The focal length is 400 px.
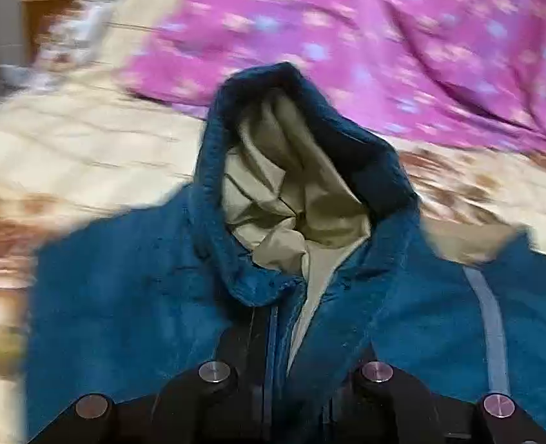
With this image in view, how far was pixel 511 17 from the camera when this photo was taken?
73.9 centimetres

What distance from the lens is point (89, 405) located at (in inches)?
2.64

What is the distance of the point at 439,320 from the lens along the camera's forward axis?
1.100 ft

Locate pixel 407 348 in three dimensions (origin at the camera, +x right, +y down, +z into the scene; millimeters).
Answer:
(114, 110, 315)

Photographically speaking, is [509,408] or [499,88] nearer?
[509,408]

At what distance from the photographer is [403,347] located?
12.42 inches

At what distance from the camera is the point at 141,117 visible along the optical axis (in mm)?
614

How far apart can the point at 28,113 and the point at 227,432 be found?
67.5 cm

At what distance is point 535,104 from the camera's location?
0.815m

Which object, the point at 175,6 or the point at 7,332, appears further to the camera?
the point at 175,6

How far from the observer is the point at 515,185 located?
1.976 ft

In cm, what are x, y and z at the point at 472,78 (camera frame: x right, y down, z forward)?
(48.3, -34.5, 82.6)

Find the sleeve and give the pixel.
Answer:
(296, 193)

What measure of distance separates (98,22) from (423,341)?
85.8 cm

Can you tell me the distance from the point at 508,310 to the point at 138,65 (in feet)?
2.330

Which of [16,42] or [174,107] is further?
[16,42]

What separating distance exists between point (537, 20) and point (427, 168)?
0.586m

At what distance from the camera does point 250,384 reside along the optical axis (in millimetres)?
78
